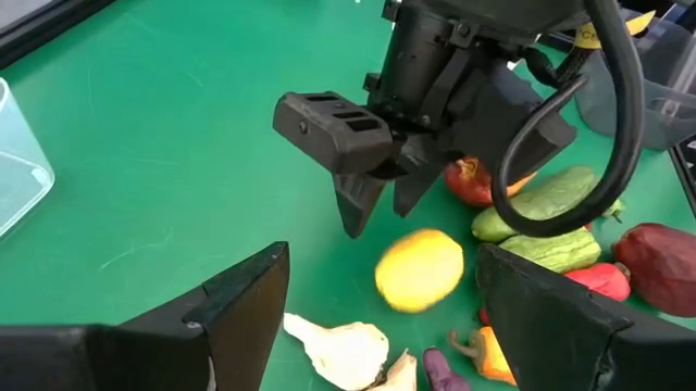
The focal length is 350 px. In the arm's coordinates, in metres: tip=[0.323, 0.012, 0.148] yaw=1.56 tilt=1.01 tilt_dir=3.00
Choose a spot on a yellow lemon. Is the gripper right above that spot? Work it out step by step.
Yellow lemon: pixel (419, 272)
Going straight down, the gripper lands at: (326, 358)
Gap right in the picture ≈ 0.055 m
Gap up in the picture ≈ 0.051 m
Picture right, in the arm's axes = (cos(yaw), sin(yaw)) = (cos(1.56), sin(1.56)) = (0.011, 1.000)
Picture up, in the arm's axes = (-sin(yaw), cos(yaw)) = (-1.000, 0.011)
Move = gap right × picture right + gap up × picture up = 0.055 × (0.011, 1.000) + 0.051 × (-1.000, 0.011) = (-0.050, 0.056) m
New position = tip + move = (0.323, 0.012) + (-0.050, 0.056) = (0.273, 0.068) m
Length of the move = √((-0.050)² + 0.056²) = 0.075 m
Lined up (within 0.02 m)? 0.075 ≥ 0.02, so no
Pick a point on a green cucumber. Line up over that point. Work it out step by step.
Green cucumber: pixel (563, 253)
Going straight down, the gripper lands at: (326, 358)
Gap right in the picture ≈ 0.179 m
Gap up in the picture ≈ 0.079 m
Picture right, in the arm's axes = (cos(yaw), sin(yaw)) = (cos(1.56), sin(1.56)) = (0.011, 1.000)
Picture up, in the arm's axes = (-sin(yaw), cos(yaw)) = (-1.000, 0.011)
Move = gap right × picture right + gap up × picture up = 0.179 × (0.011, 1.000) + 0.079 × (-1.000, 0.011) = (-0.077, 0.180) m
New position = tip + move = (0.323, 0.012) + (-0.077, 0.180) = (0.246, 0.192) m
Length of the move = √((-0.077)² + 0.180²) = 0.196 m
Lined up before the move (within 0.02 m)? 0.196 ≥ 0.02, so no
